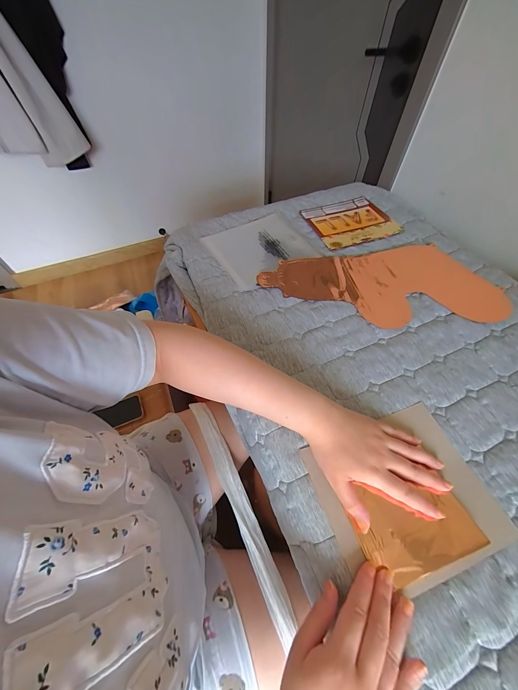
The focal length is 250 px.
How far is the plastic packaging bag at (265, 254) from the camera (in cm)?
57.3
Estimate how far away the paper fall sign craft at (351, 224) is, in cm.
62.8
